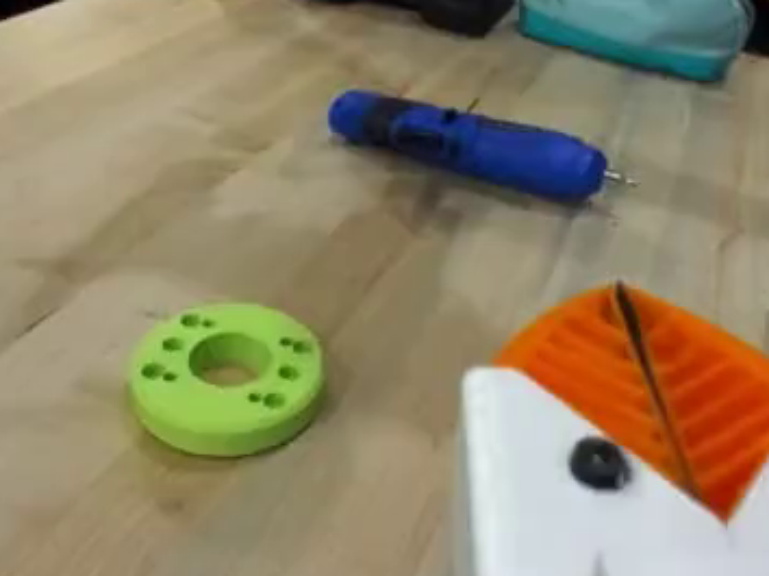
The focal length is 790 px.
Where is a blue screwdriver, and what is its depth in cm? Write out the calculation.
Position in the image: (474, 142)
Edge pixels: (328, 109), (610, 179)
Size in the image = √((610 − 328)² + (179 − 109)²) = 291 px
True size ≈ 21.1 cm
Distance from the camera = focal length × true size ÷ size in the image = 790 × 21.1 ÷ 291 = 57.3 cm
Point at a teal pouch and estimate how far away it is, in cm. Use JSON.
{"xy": [633, 7], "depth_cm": 80.5}
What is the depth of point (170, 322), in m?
0.384
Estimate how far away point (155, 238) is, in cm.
47.4
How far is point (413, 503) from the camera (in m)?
0.339
